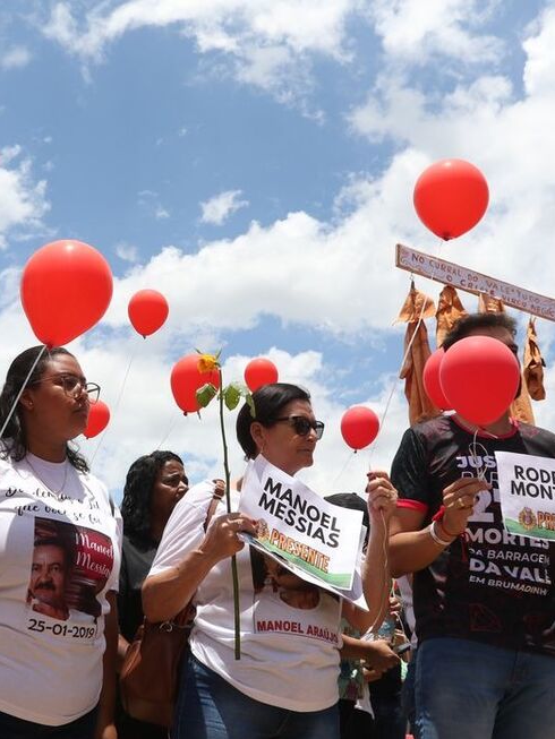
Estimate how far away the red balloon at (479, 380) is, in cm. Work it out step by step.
Endpoints: (479, 335), (479, 426)
True size ≈ 30.7 cm
Size in pixels = 426 - 335 = 91 px
Focal length ≈ 960 px
Distance = focal length · true size / size in pixels = 960 · 30.7 / 91 = 323.9 cm
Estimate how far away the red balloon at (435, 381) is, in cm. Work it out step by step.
Endpoints: (436, 349), (442, 412)
True size ≈ 29.4 cm
Size in pixels = √((442 - 436)² + (412 - 349)²) = 63 px
Distance = focal length · true size / size in pixels = 960 · 29.4 / 63 = 448.0 cm
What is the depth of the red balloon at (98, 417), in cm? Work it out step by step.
Endpoints: (101, 400), (92, 438)
True size ≈ 35.7 cm
Size in pixels = √((101 - 92)² + (438 - 400)²) = 39 px
Distance = focal length · true size / size in pixels = 960 · 35.7 / 39 = 878.8 cm
